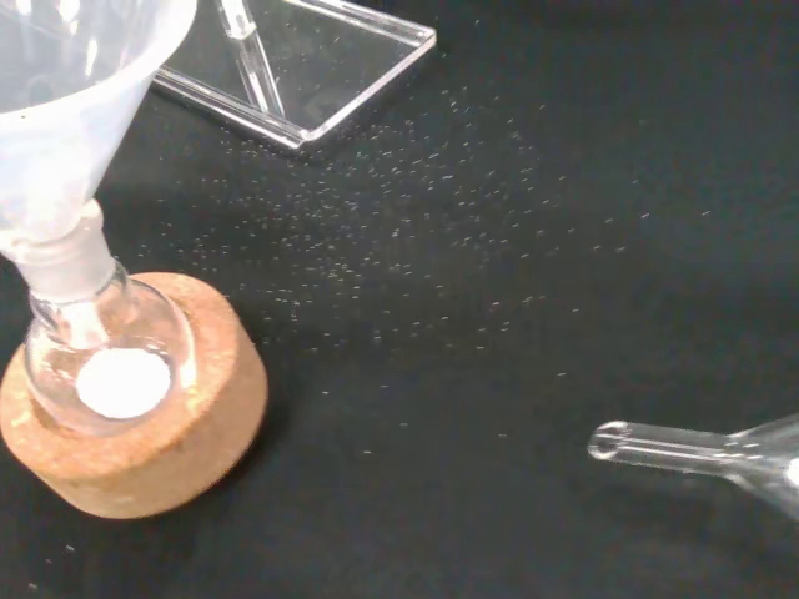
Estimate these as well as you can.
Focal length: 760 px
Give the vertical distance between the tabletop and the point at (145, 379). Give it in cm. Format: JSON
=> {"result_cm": 3.5}
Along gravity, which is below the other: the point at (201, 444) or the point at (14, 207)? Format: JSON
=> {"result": "point at (201, 444)"}
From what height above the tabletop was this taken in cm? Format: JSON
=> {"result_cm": 21.2}
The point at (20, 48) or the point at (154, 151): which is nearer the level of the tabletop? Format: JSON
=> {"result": "point at (154, 151)"}
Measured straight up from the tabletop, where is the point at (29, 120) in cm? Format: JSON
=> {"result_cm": 14.2}
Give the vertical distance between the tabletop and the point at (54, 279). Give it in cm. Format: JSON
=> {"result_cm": 7.9}
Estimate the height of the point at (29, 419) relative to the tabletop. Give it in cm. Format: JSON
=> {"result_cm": 2.9}
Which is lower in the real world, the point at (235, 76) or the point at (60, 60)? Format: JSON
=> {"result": "point at (235, 76)"}
